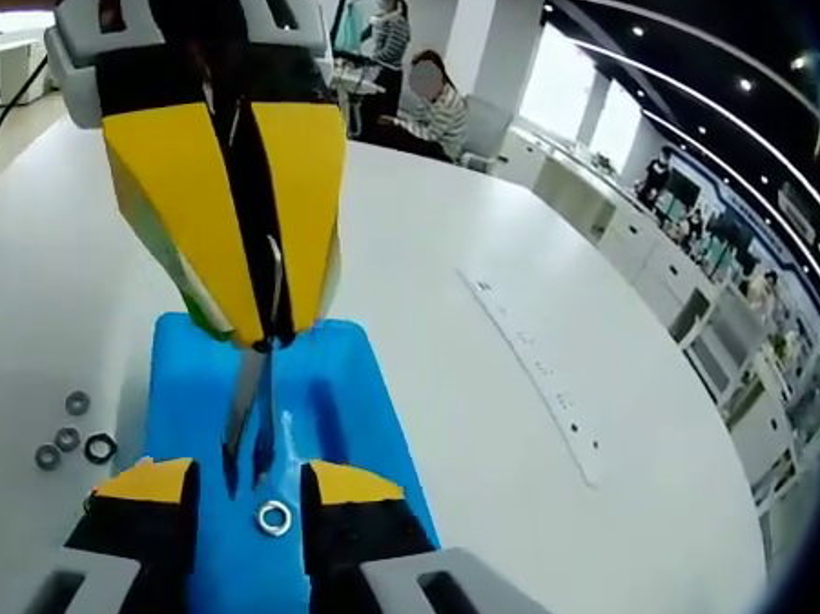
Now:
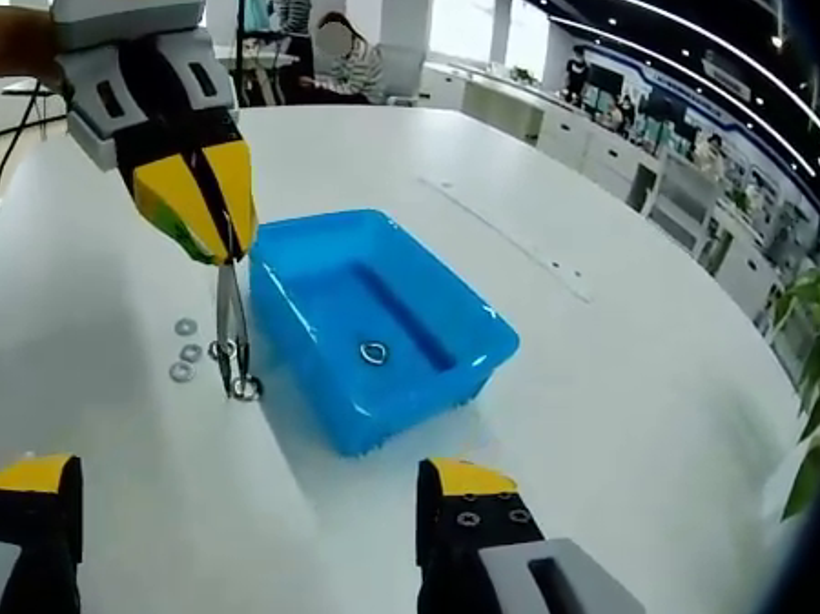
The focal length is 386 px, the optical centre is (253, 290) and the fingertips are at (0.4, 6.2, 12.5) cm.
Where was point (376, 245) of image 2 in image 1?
[348, 369]
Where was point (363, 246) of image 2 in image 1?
[333, 369]
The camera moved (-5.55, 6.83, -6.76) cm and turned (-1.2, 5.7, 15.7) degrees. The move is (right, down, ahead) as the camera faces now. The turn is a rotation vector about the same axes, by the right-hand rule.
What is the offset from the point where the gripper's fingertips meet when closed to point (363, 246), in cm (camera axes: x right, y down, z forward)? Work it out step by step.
Match in image 1: (333, 369)
Lens distortion: small
Corrected for the turn = (333, 369) rotated by (1.2, -5.7, -15.7) degrees = (311, 341)
Shift in y = 341 - 246 = 95 px
Pixels from centre = 341 - 290 = 51 px
Depth = (focal length * move down - pixels from centre * move ahead) / shift = (386 * 6.83 - 51 * (-6.76)) / 95 = (2636.38 - (-344.76)) / 95 = 2981.14 / 95 = 31.4 cm
Right of the camera ~ 9.2 cm
Down from the camera ~ -3.7 cm
From the fingertips = (right, down, depth) - fingertips = (9.2, -3.7, 31.4) - (0.4, 6.2, 12.5) = (8.8, -9.9, 18.9) cm
Is that point where the fingertips would close? no
